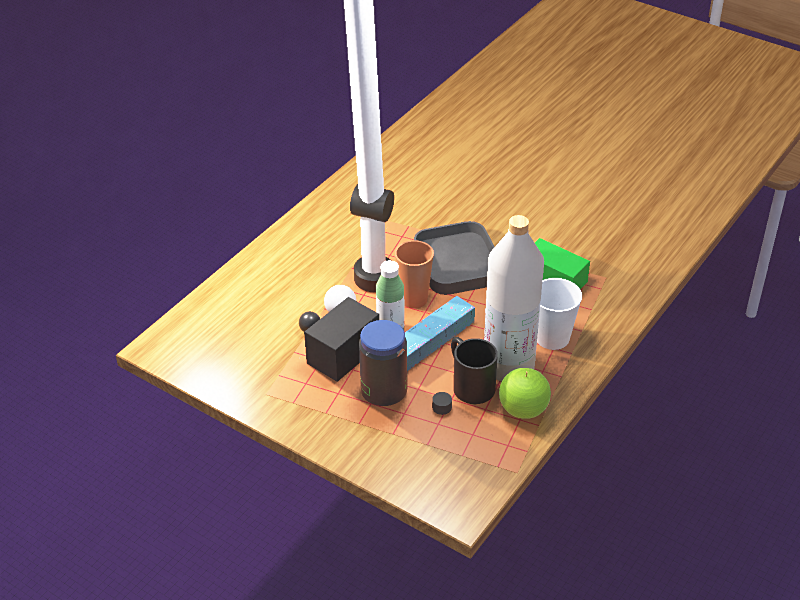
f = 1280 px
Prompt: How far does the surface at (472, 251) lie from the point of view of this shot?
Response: About 240 cm.

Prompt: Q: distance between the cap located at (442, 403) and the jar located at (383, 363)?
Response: About 13 cm.

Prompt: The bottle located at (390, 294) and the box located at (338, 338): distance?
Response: About 12 cm.

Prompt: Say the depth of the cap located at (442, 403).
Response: About 209 cm.

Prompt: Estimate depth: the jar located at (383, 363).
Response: About 204 cm.

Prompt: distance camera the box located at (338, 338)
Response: About 212 cm.

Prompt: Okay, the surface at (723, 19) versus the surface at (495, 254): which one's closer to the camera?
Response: The surface at (495, 254).

